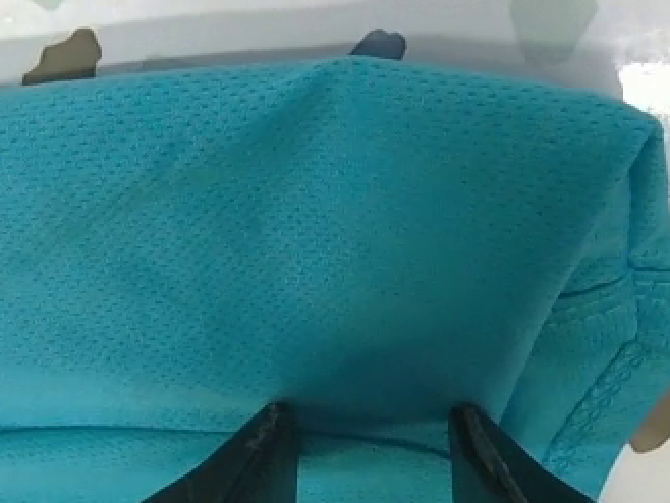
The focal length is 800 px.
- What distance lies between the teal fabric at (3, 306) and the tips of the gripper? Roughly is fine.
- 7 centimeters
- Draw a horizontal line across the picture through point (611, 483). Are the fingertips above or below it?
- above
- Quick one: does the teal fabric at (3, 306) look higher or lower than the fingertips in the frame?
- higher
